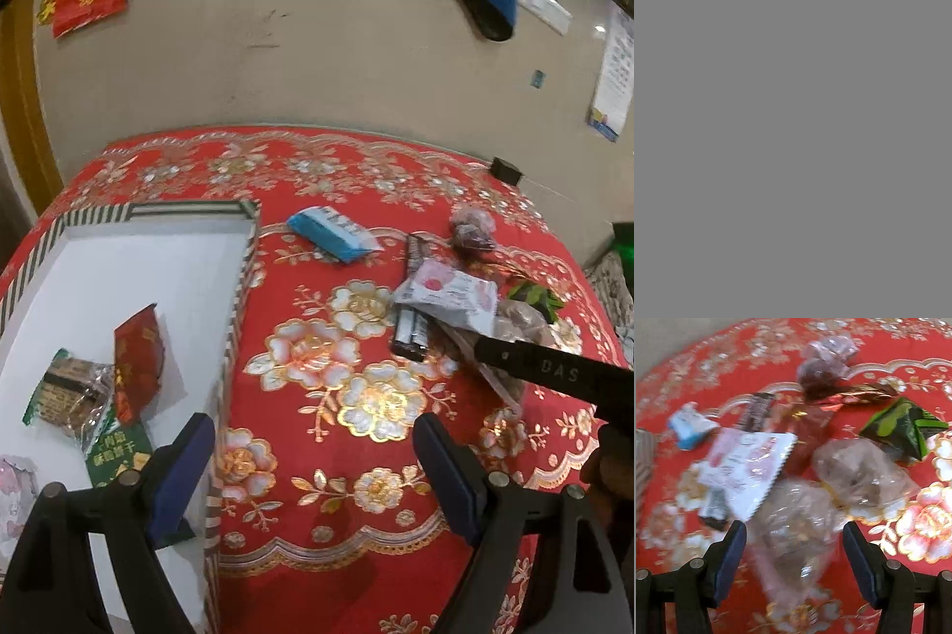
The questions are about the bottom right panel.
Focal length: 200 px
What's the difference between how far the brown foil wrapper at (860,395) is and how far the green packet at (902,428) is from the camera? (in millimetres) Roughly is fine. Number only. 36
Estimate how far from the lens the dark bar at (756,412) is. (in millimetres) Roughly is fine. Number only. 188
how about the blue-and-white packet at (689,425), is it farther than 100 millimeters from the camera yes
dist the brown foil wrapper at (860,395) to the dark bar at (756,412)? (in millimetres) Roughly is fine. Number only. 101
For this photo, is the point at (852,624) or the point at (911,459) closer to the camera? point at (852,624)
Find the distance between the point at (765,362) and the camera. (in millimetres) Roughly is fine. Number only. 235
